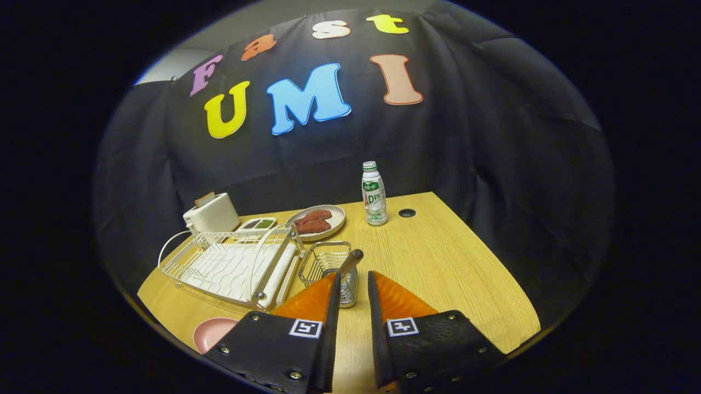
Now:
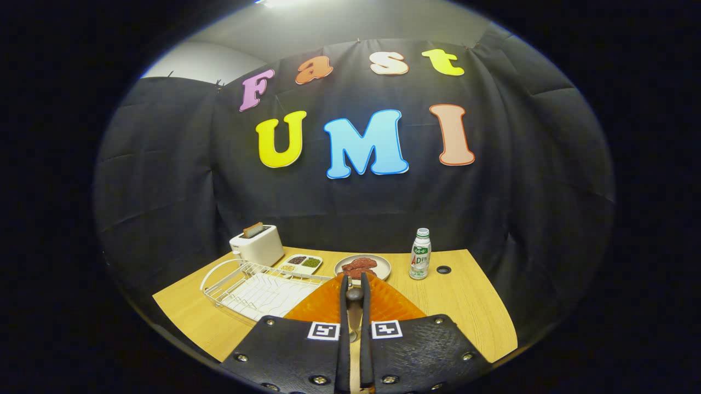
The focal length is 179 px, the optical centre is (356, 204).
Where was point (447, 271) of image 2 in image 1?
[411, 214]
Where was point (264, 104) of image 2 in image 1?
[212, 84]
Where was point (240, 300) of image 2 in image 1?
[195, 273]
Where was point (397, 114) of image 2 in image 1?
[336, 66]
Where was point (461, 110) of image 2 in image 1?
[404, 58]
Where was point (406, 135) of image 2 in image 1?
[346, 83]
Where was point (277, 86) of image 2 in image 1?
[225, 67]
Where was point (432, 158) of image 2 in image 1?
[377, 100]
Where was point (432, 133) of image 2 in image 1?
[374, 79]
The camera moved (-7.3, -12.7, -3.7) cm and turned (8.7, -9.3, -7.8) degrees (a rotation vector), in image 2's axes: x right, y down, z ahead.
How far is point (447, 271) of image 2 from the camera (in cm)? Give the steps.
Same point in image 1: (411, 214)
Lens distortion: too large to triangulate
Depth ≈ 52.4 cm
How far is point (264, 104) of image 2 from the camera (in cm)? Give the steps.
Same point in image 1: (212, 84)
Lens distortion: too large to triangulate
Depth ≈ 73.4 cm
